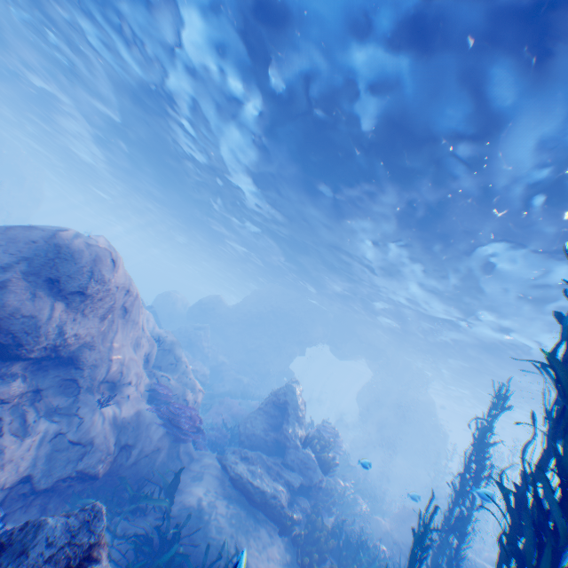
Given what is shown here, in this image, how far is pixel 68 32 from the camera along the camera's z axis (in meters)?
12.1

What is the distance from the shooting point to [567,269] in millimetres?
10203

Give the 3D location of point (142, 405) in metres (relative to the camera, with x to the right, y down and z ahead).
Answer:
(-4.61, 3.94, 9.24)

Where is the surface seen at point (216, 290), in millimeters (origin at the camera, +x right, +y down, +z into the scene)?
(-15098, 1480, 63156)

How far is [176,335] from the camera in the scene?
79.9ft

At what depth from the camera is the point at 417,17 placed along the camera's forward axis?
618 centimetres

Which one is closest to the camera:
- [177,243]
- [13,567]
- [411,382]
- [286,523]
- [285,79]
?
[13,567]

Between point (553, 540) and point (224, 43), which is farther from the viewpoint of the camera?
point (224, 43)

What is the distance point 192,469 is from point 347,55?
13161mm

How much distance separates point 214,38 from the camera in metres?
9.02

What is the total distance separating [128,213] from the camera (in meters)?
37.7

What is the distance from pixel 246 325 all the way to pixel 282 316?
160 inches

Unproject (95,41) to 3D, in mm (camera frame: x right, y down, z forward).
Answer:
(-7834, -10083, 11797)

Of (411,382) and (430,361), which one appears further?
(411,382)

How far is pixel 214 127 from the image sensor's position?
12945 millimetres

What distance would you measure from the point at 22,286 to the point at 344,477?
17.9 metres

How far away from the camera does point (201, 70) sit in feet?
34.2

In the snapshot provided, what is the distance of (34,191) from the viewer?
128 ft

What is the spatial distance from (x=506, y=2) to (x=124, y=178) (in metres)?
27.9

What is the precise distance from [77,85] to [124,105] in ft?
10.8

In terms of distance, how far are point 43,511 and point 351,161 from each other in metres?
13.5

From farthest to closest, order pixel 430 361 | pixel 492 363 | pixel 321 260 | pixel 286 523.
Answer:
pixel 430 361, pixel 492 363, pixel 321 260, pixel 286 523
